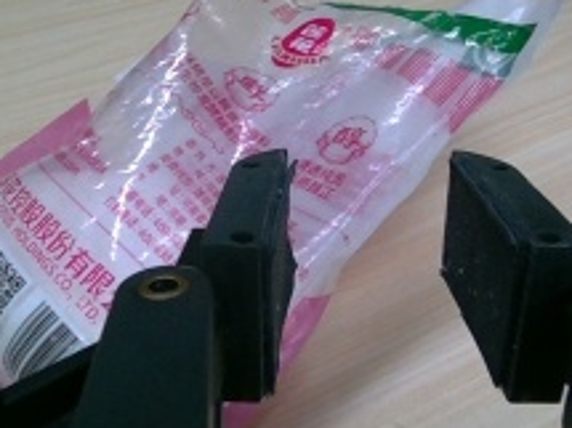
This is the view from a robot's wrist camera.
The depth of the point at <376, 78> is 20cm.
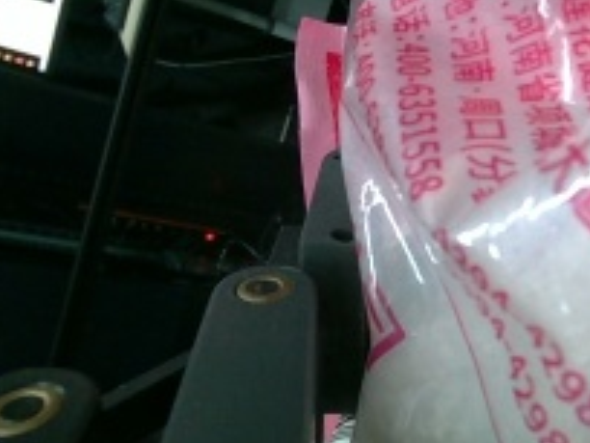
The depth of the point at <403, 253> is 8cm.
